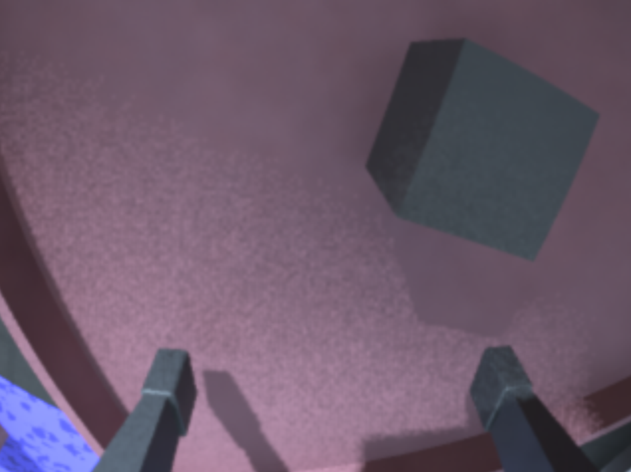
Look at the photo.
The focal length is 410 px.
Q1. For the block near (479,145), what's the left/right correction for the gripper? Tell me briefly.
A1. Estimate: 1.8 centimeters to the right.

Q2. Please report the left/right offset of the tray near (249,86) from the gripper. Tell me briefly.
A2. 2.1 centimeters to the left, more or less.

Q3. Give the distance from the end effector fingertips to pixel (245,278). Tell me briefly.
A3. About 3.5 centimeters.

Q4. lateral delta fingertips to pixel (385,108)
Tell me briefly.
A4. 0.8 centimeters to the right.

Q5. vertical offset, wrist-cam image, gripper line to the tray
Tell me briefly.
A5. Target offset 6.8 centimeters up.

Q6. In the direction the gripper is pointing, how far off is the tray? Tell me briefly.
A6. Something like 1.5 centimeters.

